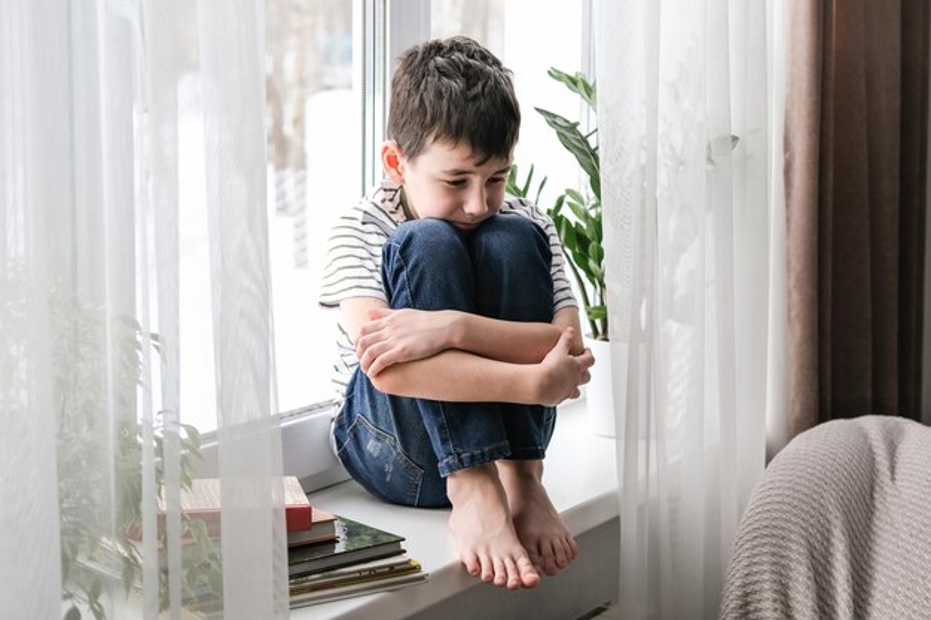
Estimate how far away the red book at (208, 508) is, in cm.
112.7
